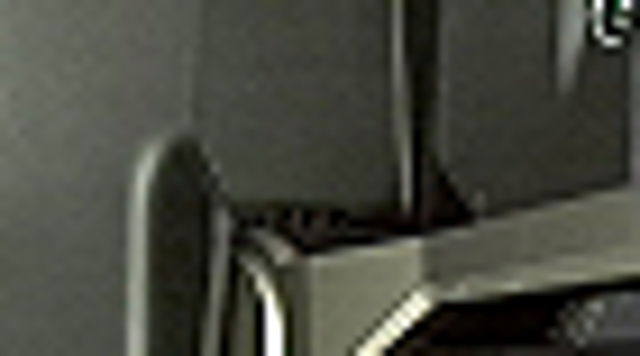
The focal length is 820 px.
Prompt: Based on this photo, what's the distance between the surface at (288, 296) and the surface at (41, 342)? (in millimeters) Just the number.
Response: 139

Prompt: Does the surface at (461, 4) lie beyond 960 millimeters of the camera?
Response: no

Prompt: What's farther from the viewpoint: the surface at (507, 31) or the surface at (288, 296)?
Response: surface at (507, 31)

